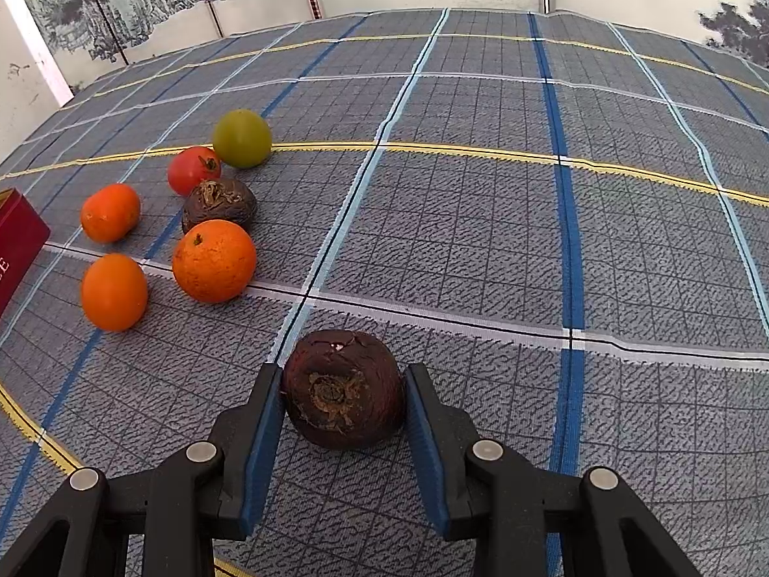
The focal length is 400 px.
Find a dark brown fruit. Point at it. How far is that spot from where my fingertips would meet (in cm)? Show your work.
Where the fingertips would meet: pixel (346, 383), depth ≈ 12.9 cm
Dark brown fruit: pixel (344, 397), depth ≈ 10.3 cm
Forward = object depth - fingertip depth = 10.3 - 12.9 = -2.6 cm
Right of the fingertips ≈ -0.1 cm
Down from the fingertips ≈ -0.3 cm
Distance = √(forward² + right² + down²) = √((-2.6)² + (-0.1)² + (-0.3)²) = 2.6 cm
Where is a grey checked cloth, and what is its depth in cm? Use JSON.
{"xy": [604, 235], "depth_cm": 14.9}
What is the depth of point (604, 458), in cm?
9.5
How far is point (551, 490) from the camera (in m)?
0.063
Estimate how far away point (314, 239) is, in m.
0.185
